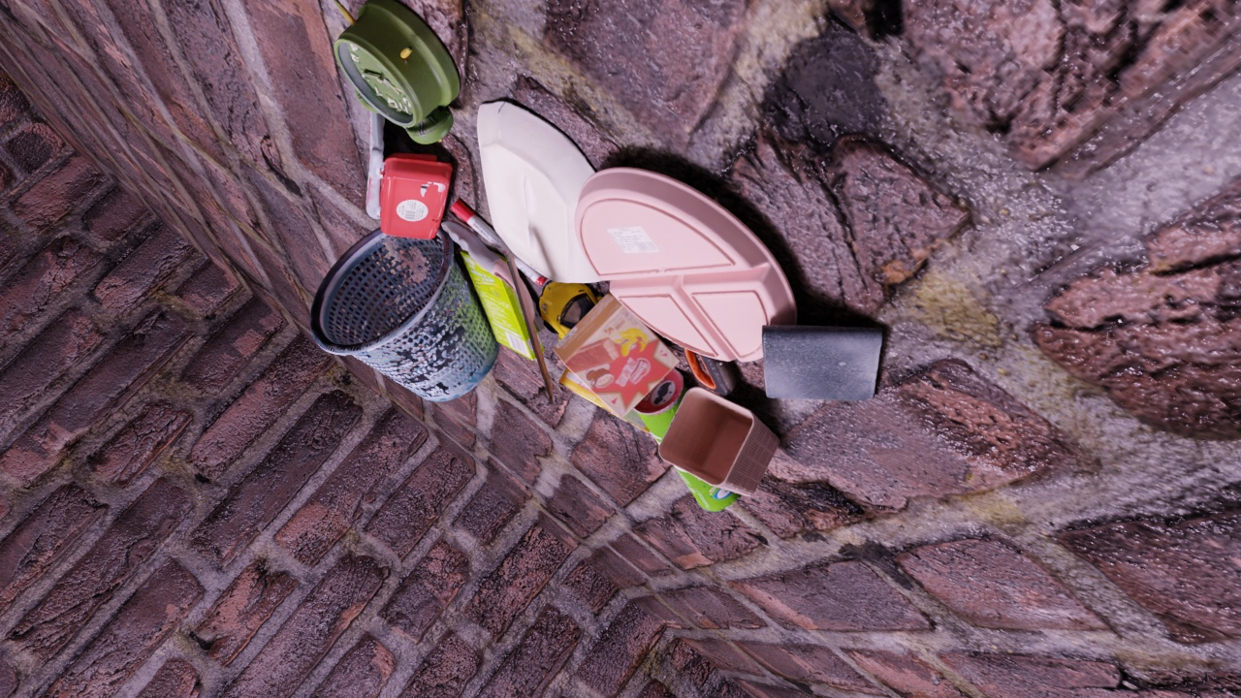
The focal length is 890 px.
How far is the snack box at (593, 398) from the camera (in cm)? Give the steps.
Opposite edges: (560, 376), (646, 428)
Real size across the line of sight ≈ 12.8 cm
Size in pixels = √((646 - 560)² + (428 - 376)²) = 100 px
Depth = focal length × real size / size in pixels = 890 × 12.8 / 100 = 113.9 cm
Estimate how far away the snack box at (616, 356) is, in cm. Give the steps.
Opposite edges: (575, 325), (645, 396)
Real size across the line of sight ≈ 11.1 cm
Size in pixels = √((645 - 575)² + (396 - 325)²) = 100 px
Depth = focal length × real size / size in pixels = 890 × 11.1 / 100 = 98.8 cm
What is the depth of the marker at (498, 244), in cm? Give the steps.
Opposite edges: (452, 202), (544, 285)
Real size across the line of sight ≈ 15.2 cm
Size in pixels = √((544 - 452)² + (285 - 202)²) = 124 px
Depth = focal length × real size / size in pixels = 890 × 15.2 / 124 = 109.1 cm
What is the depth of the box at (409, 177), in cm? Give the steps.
Opposite edges: (383, 119), (383, 233)
Real size across the line of sight ≈ 13.8 cm
Size in pixels = 233 - 119 = 114 px
Depth = focal length × real size / size in pixels = 890 × 13.8 / 114 = 107.7 cm
